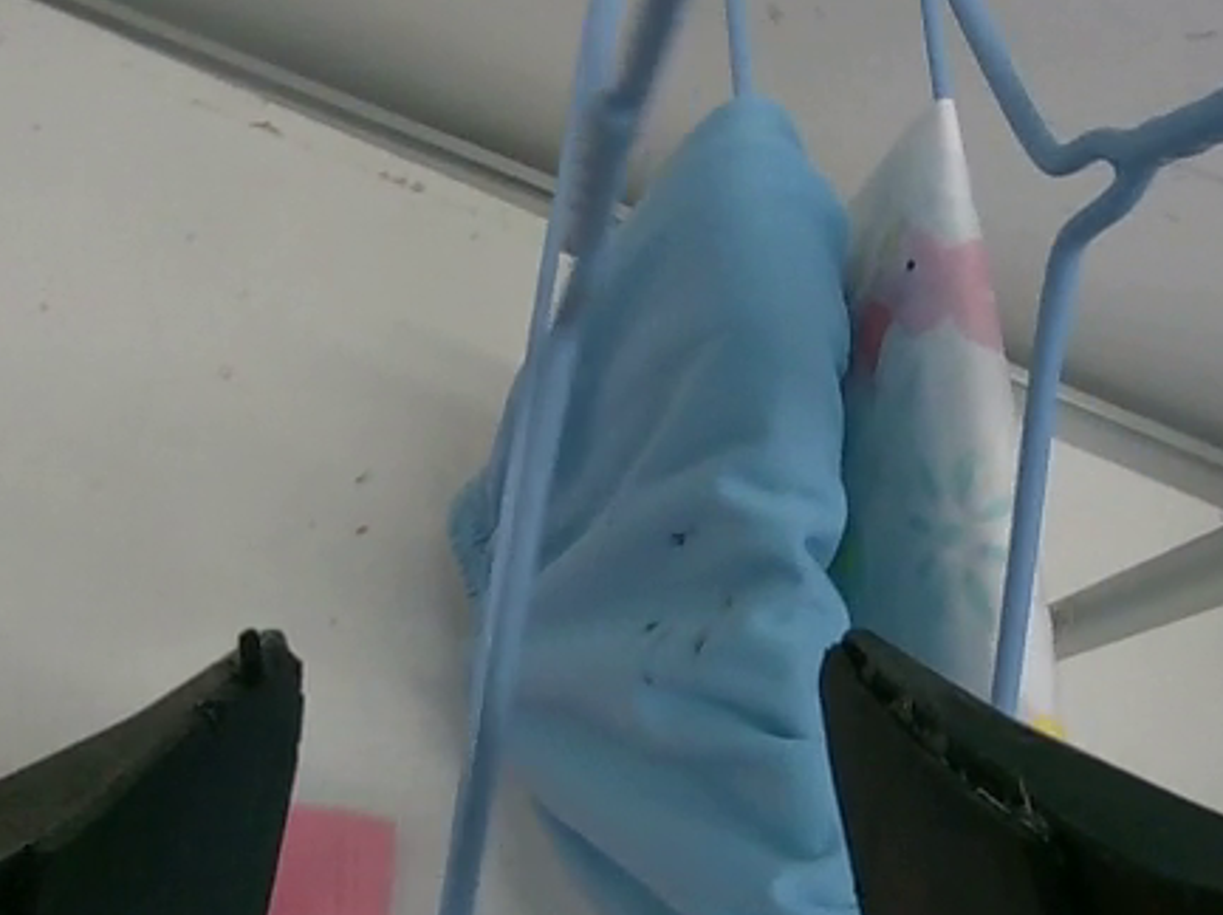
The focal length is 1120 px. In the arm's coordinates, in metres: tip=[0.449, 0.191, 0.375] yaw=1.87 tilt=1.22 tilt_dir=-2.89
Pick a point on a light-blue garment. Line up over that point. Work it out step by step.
Light-blue garment: pixel (667, 755)
Going straight down, the gripper lands at: (444, 840)
Gap right in the image ~ 0.047 m
Gap up in the image ~ 0.005 m
Image right, in the arm's axes = (cos(yaw), sin(yaw)) = (cos(1.87), sin(1.87)) = (-0.295, 0.956)
Image up, in the arm's axes = (-sin(yaw), cos(yaw)) = (-0.956, -0.295)
Move = gap right * image right + gap up * image up = 0.047 * (-0.295, 0.956) + 0.005 * (-0.956, -0.295) = (-0.019, 0.043) m
Goal = tip + move = (0.449, 0.191) + (-0.019, 0.043) = (0.430, 0.234) m
Distance to move = sqrt((-0.019)**2 + 0.043**2) = 0.047 m
Lined up already (within 0.02 m)? 0.047 >= 0.02, so no
